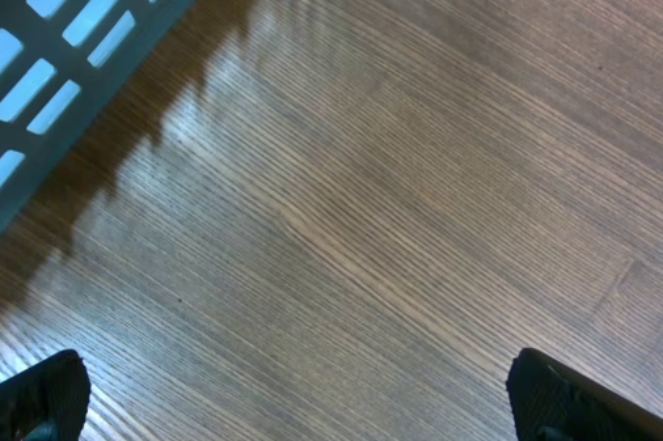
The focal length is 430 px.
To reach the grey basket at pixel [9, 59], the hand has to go left.
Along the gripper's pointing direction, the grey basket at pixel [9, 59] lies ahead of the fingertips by 7.4 cm.
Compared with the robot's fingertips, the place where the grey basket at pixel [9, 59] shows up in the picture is higher.
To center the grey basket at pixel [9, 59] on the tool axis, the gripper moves 9.4 cm left and 6.0 cm up.
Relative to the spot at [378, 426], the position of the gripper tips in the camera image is higher.
